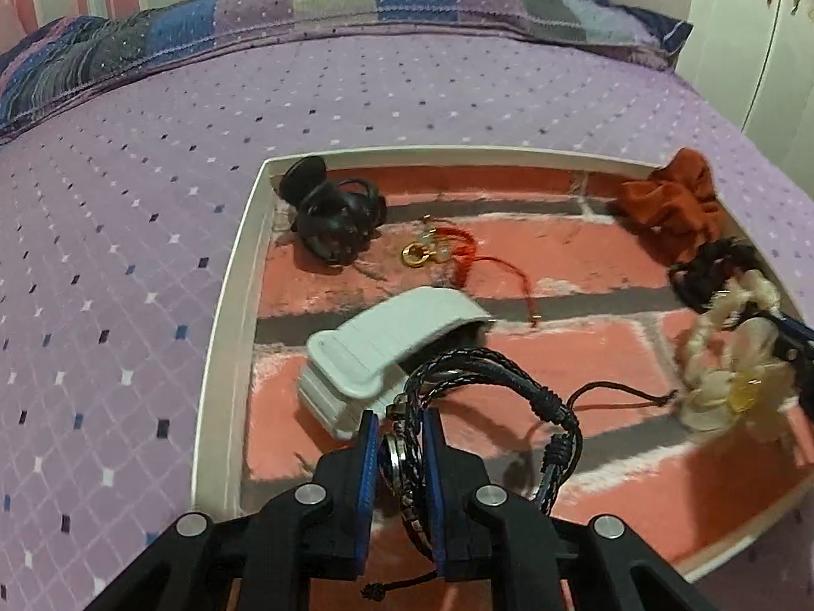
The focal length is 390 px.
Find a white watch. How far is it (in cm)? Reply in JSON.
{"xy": [393, 336], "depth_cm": 12.5}
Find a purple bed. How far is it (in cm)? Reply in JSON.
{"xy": [87, 242], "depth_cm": 21.3}
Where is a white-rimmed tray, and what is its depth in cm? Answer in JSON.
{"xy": [224, 317], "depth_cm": 14.2}
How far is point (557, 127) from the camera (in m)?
0.318
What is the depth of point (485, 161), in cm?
22.1
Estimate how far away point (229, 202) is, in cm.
23.2
